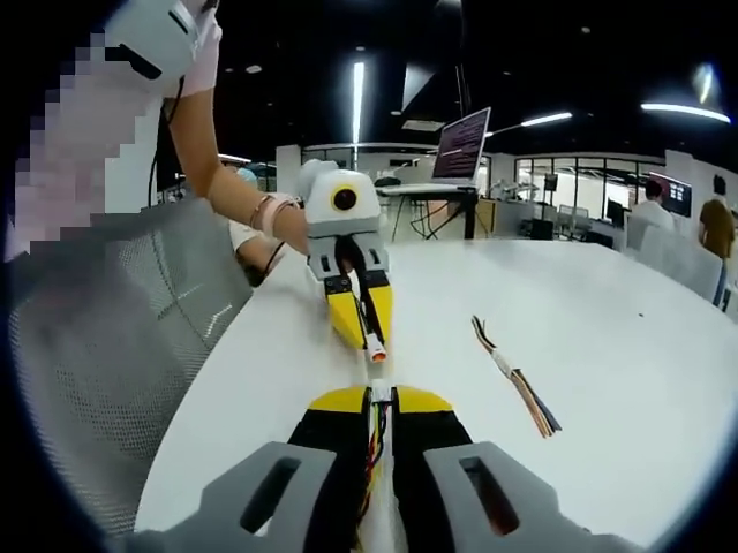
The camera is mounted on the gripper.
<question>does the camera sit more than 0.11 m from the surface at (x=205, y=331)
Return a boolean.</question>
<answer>True</answer>
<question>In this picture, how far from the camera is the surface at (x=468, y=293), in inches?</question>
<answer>12.9 in.</answer>
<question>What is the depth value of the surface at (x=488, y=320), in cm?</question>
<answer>25.7 cm.</answer>
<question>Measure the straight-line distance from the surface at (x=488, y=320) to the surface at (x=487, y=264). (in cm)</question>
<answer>23.3 cm.</answer>
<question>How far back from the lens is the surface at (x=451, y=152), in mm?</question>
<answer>708 mm.</answer>
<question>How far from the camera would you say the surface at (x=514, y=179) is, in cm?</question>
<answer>527.1 cm.</answer>
